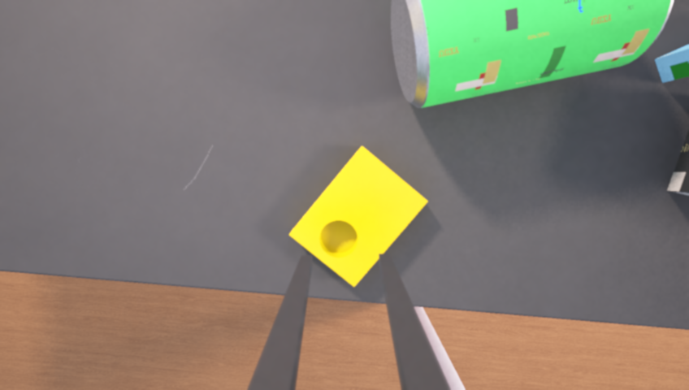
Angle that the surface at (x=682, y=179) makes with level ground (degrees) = 78°
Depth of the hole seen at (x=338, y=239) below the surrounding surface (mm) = 11 millimetres
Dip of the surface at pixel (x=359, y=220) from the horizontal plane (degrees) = 0°
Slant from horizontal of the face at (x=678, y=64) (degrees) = 90°
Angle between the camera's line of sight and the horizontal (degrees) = 84°
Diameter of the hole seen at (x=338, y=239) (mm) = 25 millimetres
